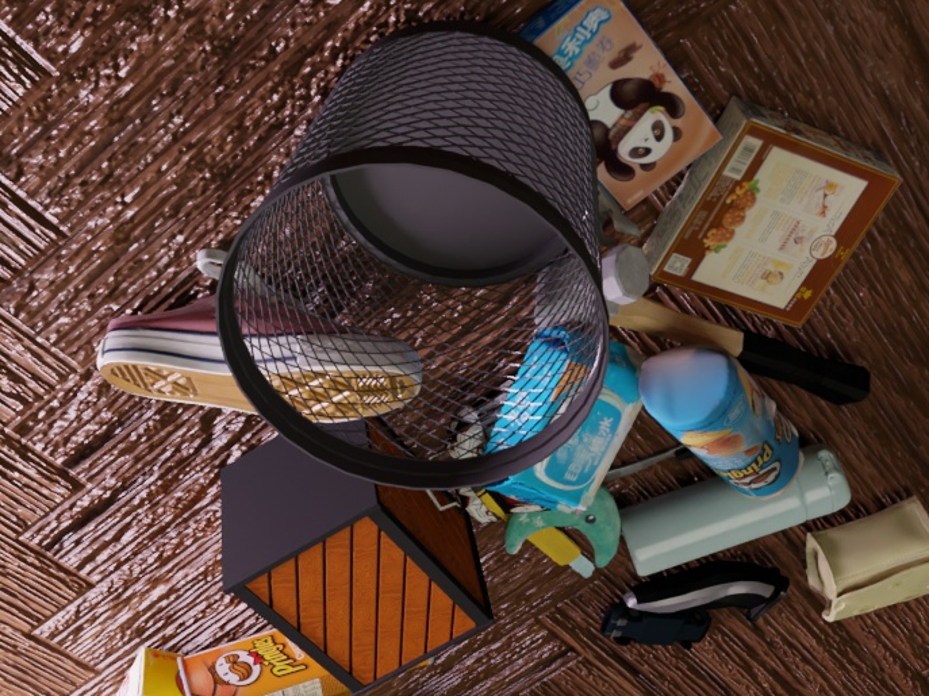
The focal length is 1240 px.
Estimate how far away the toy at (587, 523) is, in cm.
109.8
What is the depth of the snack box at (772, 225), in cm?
94.2
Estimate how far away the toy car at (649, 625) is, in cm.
123.6
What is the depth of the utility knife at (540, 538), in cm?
113.2
